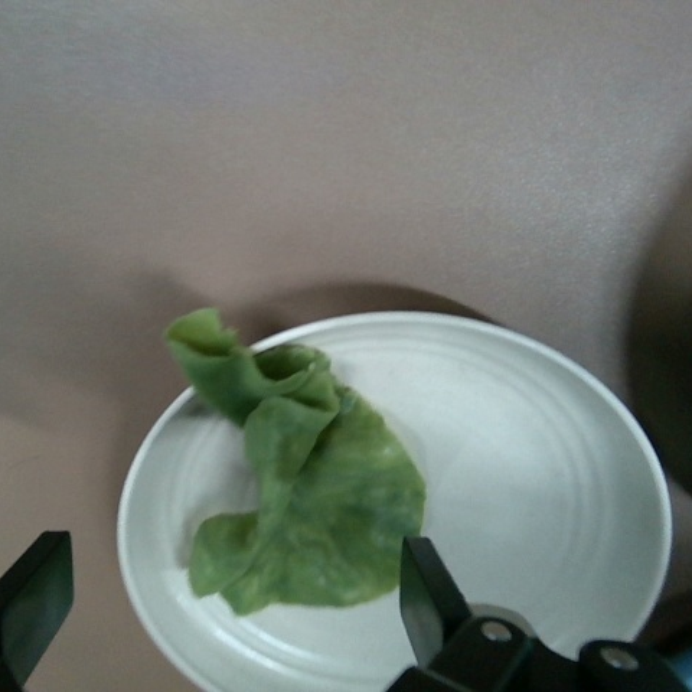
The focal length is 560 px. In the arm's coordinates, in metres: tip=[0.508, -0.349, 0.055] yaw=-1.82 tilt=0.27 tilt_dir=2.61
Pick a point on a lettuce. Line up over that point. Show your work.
Lettuce: at (306, 489)
Spot straight below the gripper: (250, 497)
Error right in the picture ≈ 0.019 m
Error up in the picture ≈ -0.003 m
Picture right, in the arm's axes = (cos(yaw), sin(yaw)) = (cos(-1.82), sin(-1.82)) = (-0.247, -0.969)
Picture up, in the arm's axes = (-sin(yaw), cos(yaw)) = (0.969, -0.247)
Move = error right * picture right + error up * picture up = 0.019 * (-0.247, -0.969) + (-0.003) * (0.969, -0.247) = (-0.008, -0.018) m
Goal = tip + move = (0.508, -0.349) + (-0.008, -0.018) = (0.500, -0.367) m
Distance to move = sqrt((-0.008)^2 + (-0.018)^2) = 0.01970 m
Lined up before moving (within 0.02 m)? 0.01970 < 0.02, so yes
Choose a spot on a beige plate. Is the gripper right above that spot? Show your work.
Beige plate: at (555, 475)
Spot straight below the gripper: (250, 497)
Error right in the picture ≈ 0.112 m
Error up in the picture ≈ 0.000 m
Picture right, in the arm's axes = (cos(yaw), sin(yaw)) = (cos(-1.82), sin(-1.82)) = (-0.247, -0.969)
Picture up, in the arm's axes = (-sin(yaw), cos(yaw)) = (0.969, -0.247)
Move = error right * picture right + error up * picture up = 0.112 * (-0.247, -0.969) + 0.000 * (0.969, -0.247) = (-0.028, -0.109) m
Goal = tip + move = (0.508, -0.349) + (-0.028, -0.109) = (0.480, -0.458) m
Distance to move = sqrt((-0.028)^2 + (-0.109)^2) = 0.113 m
Lined up (within 0.02 m)? 0.113 >= 0.02, so no
